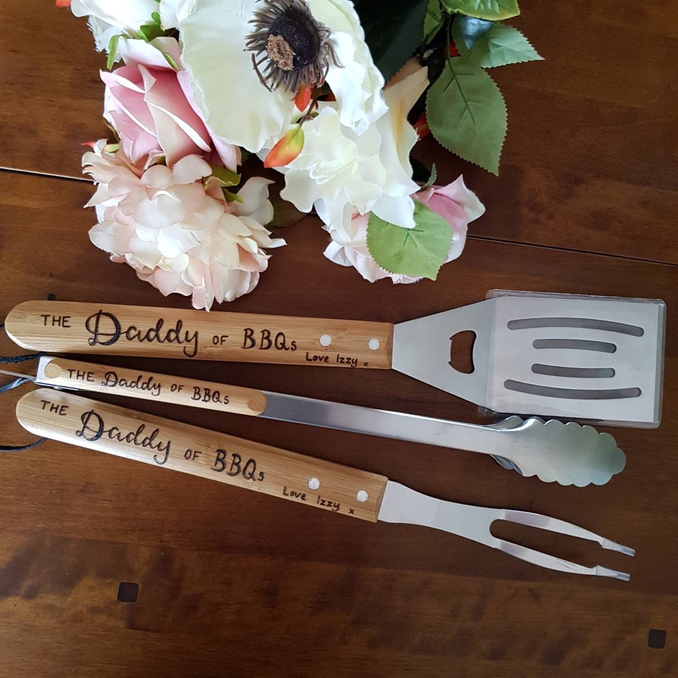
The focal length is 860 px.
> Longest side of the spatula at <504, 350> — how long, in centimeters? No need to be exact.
41 centimetres
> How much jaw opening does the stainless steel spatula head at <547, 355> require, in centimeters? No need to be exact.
8 centimetres
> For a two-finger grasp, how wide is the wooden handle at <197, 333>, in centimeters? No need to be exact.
3 centimetres
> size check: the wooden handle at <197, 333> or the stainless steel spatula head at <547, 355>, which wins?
the wooden handle
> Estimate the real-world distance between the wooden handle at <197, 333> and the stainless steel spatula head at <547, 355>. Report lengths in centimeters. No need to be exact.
22 centimetres
